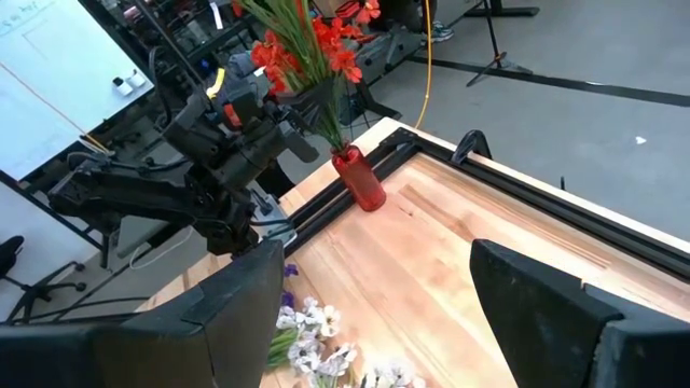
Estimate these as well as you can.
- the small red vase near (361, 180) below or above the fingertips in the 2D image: above
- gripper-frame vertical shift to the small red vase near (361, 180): down by 0.117 metres
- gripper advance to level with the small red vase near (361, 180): 0.428 metres
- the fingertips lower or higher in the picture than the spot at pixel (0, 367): higher
